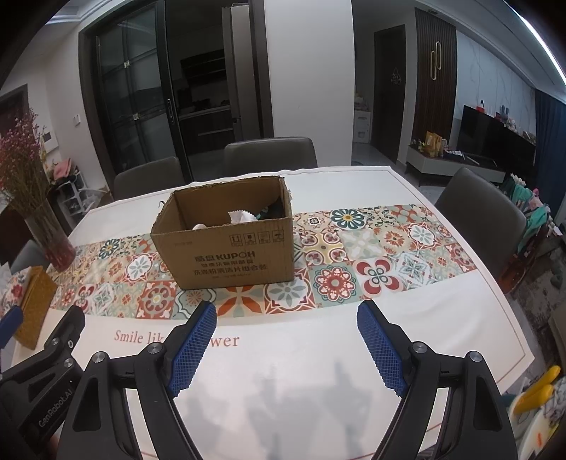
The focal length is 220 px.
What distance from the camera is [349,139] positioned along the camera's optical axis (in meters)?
1.502

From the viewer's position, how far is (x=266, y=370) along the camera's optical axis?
0.959 ft

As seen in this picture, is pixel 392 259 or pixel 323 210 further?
pixel 323 210

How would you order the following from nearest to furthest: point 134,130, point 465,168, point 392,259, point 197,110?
point 392,259, point 465,168, point 134,130, point 197,110

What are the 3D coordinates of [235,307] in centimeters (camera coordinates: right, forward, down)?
(-9.3, 38.2, 11.7)

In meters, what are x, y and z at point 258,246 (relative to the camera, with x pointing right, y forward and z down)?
(-0.044, 0.344, 0.004)

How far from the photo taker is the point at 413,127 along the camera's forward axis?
6.887 ft

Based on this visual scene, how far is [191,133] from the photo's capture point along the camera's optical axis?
308.3 cm

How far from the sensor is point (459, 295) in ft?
1.148

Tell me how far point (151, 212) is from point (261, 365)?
25.46 inches

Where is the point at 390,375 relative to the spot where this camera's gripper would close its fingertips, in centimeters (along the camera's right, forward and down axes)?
(4.3, -5.6, 2.0)

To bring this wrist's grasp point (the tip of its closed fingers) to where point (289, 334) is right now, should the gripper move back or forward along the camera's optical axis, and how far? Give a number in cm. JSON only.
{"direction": "forward", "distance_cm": 20.8}

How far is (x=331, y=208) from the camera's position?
599 millimetres

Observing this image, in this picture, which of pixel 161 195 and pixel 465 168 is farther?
pixel 161 195

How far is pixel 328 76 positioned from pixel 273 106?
1.487ft

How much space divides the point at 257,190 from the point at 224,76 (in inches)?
144.72

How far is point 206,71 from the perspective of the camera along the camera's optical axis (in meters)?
2.567

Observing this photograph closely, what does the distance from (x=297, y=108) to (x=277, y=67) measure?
343 mm

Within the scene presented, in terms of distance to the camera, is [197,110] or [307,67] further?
[197,110]

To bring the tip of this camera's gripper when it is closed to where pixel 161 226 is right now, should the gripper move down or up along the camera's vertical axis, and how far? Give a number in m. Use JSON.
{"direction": "up", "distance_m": 0.067}

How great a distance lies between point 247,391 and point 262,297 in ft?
0.579

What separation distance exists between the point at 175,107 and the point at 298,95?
0.952 m

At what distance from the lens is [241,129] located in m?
1.604

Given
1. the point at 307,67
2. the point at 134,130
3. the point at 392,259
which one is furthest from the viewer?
the point at 134,130

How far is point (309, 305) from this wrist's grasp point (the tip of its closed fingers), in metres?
0.263

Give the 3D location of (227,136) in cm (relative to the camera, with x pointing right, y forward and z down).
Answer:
(-97.6, 320.5, -178.4)

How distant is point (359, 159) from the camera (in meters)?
2.841
